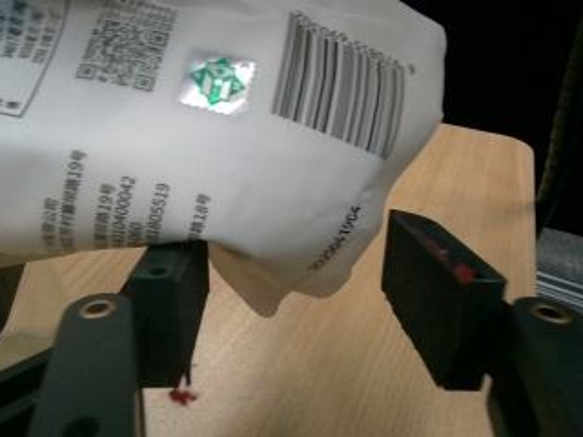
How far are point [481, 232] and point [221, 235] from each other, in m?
Roughly 0.224 m.
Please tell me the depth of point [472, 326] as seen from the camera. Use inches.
Around 2.8 in.
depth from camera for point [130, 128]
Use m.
Somewhere near 0.077 m.
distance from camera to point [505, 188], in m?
Close to 0.308 m.
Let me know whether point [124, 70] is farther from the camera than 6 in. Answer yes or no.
No
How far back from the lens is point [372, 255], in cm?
It's roughly 23.1 cm from the lens.
